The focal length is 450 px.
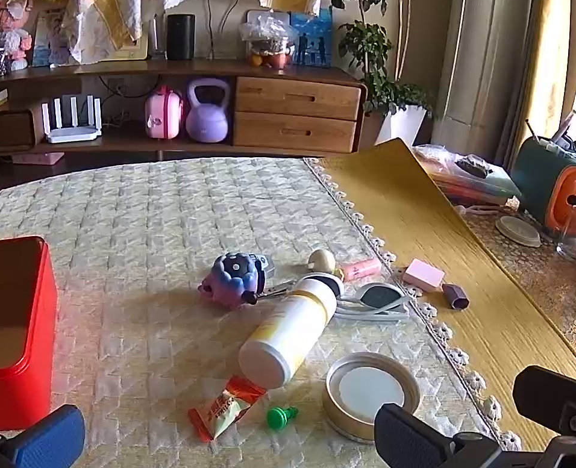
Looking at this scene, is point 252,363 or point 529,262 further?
point 529,262

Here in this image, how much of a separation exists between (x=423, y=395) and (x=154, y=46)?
1.896 m

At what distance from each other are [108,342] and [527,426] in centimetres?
37.8

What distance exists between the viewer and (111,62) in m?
1.748

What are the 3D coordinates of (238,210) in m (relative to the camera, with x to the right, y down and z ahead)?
(-0.066, -0.032, 0.602)

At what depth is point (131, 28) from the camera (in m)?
1.676

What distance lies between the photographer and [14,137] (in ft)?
5.308

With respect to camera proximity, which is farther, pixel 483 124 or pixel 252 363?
pixel 483 124

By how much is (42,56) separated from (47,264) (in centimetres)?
182.2

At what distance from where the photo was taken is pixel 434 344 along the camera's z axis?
414 millimetres

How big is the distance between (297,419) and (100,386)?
0.156 m

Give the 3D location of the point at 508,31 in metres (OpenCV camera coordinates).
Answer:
(0.932, -0.869, 1.591)

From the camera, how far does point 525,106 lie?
5.130 ft

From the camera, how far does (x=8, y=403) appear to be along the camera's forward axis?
0.249 meters

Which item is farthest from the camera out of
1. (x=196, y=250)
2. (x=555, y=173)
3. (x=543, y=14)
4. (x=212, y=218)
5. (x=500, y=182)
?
(x=543, y=14)

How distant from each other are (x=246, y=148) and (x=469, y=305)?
1446 mm

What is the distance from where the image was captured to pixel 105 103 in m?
1.909

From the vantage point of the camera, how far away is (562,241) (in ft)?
2.209

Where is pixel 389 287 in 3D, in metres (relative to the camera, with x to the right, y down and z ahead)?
(0.097, 0.049, 0.421)

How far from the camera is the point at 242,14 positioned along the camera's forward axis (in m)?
1.867

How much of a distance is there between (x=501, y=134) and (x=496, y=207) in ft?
4.154

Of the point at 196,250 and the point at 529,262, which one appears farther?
the point at 529,262

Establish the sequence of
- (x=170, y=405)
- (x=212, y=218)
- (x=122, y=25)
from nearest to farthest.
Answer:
(x=170, y=405) → (x=212, y=218) → (x=122, y=25)
